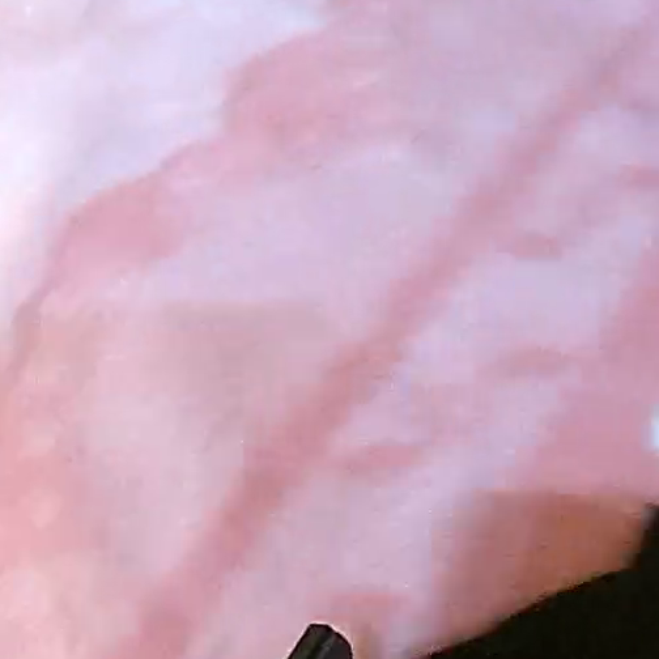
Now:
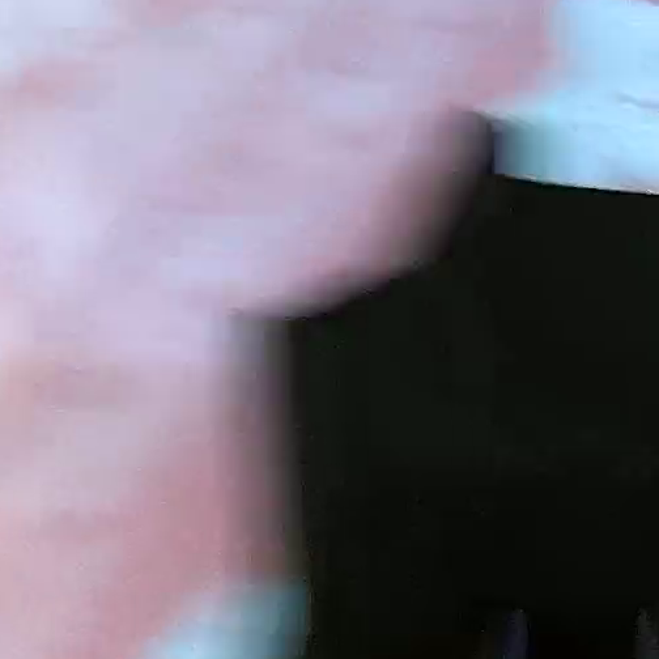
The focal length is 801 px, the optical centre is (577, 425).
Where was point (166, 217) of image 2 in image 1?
[317, 473]
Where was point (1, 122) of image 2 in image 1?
[92, 278]
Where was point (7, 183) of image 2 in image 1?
[102, 380]
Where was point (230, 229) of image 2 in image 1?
[404, 503]
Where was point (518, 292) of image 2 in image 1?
out of view
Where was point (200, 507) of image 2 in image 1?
out of view
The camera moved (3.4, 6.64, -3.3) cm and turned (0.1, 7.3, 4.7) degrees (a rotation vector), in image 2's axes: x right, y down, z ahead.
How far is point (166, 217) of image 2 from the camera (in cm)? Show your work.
In image 1: (317, 473)
Lens distortion: too large to triangulate
Depth ≈ 17.6 cm
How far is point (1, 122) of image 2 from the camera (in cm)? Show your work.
In image 1: (92, 278)
Lens distortion: too large to triangulate
Depth ≈ 18.1 cm
